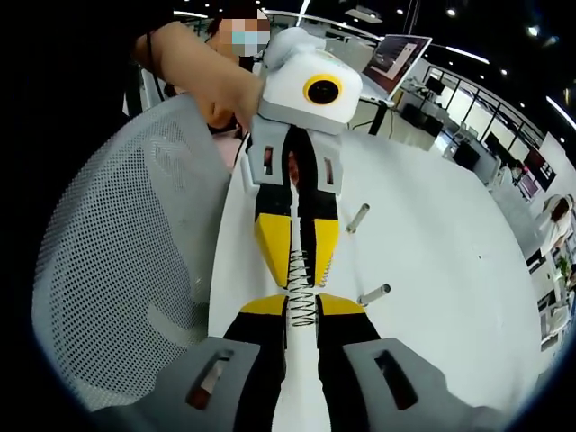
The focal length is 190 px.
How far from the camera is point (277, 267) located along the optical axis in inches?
4.54

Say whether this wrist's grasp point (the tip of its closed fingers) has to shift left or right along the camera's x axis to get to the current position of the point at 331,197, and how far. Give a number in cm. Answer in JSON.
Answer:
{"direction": "right", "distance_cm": 2.4}

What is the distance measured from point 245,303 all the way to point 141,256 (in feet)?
0.415

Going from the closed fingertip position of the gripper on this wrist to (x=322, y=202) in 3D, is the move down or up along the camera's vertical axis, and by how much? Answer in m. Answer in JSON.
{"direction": "up", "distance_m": 0.070}

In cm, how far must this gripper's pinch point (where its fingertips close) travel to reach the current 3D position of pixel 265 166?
10.1

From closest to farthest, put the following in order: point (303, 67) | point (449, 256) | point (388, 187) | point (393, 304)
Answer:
point (303, 67) → point (393, 304) → point (449, 256) → point (388, 187)

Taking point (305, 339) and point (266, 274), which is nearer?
point (305, 339)

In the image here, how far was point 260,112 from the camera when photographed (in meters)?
0.139

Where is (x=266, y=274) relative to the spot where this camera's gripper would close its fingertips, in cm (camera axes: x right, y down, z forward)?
(-4.0, 1.5, 10.1)

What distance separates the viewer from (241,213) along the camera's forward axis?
0.921 ft

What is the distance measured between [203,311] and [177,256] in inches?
3.03

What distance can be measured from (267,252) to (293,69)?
125mm

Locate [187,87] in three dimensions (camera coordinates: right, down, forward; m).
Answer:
(-0.150, -0.174, 0.191)

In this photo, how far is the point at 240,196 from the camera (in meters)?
0.302

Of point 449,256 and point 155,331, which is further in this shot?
point 449,256

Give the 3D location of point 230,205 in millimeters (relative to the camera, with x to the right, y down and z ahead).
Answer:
(-101, -12, 287)

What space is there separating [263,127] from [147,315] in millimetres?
210

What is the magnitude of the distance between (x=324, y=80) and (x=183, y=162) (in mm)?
204

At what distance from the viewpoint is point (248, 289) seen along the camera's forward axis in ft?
0.690

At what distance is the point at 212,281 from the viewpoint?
8.12 inches

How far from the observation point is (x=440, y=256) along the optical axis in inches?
11.56

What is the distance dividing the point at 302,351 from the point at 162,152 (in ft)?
0.927

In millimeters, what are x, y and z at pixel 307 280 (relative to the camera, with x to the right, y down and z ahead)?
(8, 46, 124)

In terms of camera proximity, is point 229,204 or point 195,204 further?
point 229,204

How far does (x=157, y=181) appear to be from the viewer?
0.577ft

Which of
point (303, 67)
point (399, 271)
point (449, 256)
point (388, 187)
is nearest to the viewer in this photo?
point (303, 67)

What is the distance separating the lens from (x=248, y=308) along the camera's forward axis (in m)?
0.087
